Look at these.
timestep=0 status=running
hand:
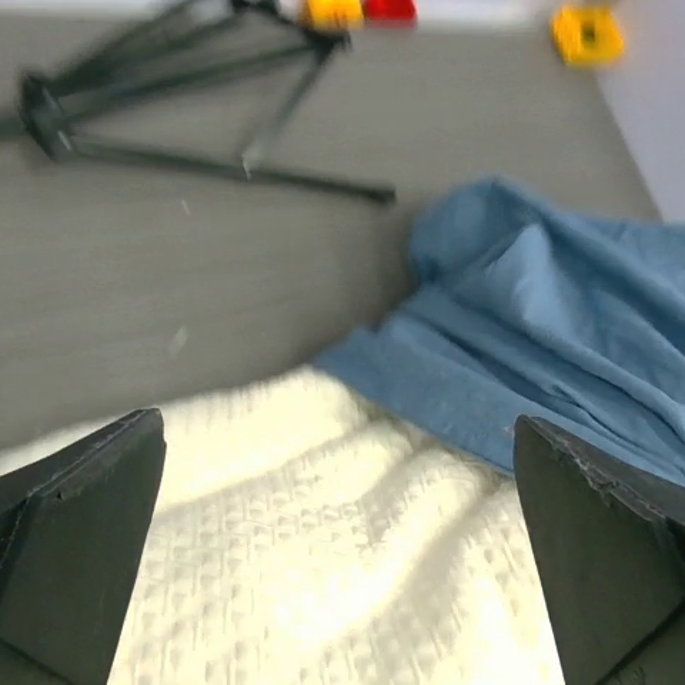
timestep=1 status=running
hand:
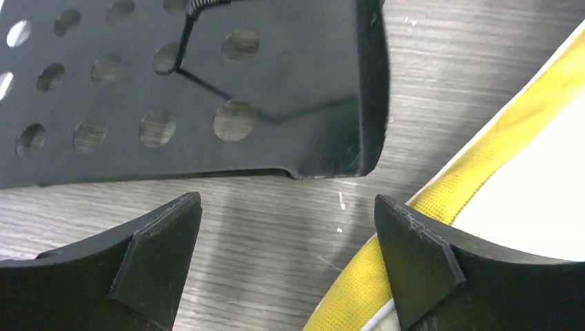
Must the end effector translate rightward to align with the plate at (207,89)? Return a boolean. False
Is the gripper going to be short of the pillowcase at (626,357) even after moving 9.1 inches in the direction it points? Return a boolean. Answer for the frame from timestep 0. False
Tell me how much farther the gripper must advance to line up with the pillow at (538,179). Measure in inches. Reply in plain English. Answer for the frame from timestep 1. 0.8 inches more.
